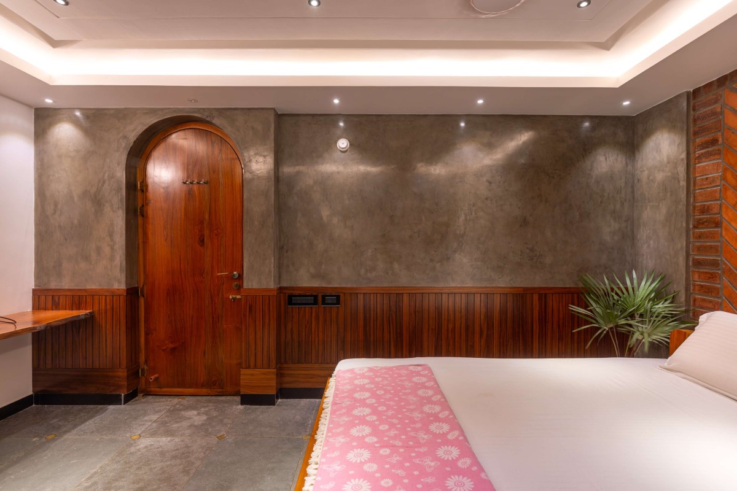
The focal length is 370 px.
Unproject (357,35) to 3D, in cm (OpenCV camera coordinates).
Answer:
(-8, -155, 274)

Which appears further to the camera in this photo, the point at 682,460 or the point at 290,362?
the point at 290,362

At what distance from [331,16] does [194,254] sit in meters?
2.48

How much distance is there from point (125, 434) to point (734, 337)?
4111mm

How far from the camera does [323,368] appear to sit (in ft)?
12.1

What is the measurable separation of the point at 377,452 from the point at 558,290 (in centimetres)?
301

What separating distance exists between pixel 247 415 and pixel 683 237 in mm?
4026

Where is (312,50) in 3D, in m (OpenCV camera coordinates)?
(-0.45, -1.59, 3.02)

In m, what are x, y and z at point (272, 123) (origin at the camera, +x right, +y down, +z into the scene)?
(-0.91, -1.16, 3.54)

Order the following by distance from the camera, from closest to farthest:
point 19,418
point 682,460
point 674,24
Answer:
point 682,460, point 674,24, point 19,418

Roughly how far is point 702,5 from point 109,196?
486cm

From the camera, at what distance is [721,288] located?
2.82m

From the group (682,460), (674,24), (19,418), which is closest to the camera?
(682,460)

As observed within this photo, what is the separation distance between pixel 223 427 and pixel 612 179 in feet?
14.0

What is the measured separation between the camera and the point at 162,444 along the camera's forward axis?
275cm

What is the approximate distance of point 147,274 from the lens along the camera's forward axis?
3709mm

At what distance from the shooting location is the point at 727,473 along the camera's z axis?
1.25 metres

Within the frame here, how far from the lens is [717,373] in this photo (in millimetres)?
1980

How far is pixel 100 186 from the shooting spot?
11.6 feet

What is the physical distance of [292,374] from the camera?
367cm

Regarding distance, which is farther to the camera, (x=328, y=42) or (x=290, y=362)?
(x=290, y=362)

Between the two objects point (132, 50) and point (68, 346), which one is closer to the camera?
point (132, 50)

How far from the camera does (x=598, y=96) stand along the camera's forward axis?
3.26 m
